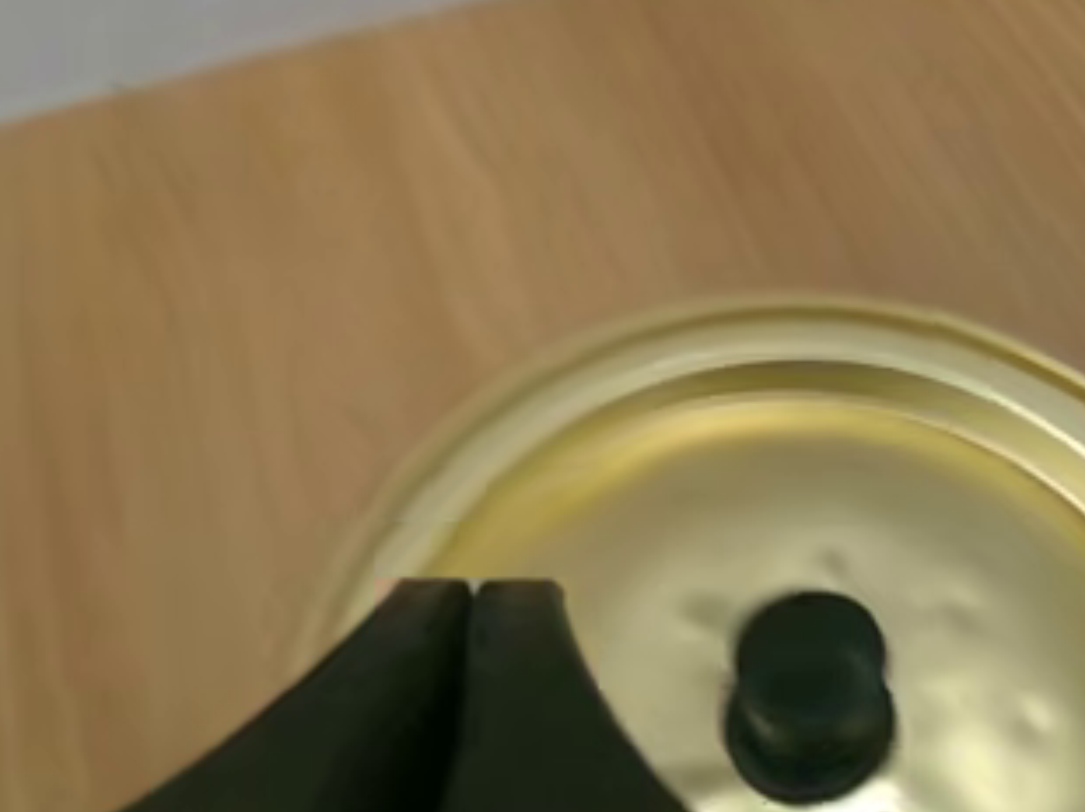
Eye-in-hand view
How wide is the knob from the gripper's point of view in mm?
26
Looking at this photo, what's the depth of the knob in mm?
210
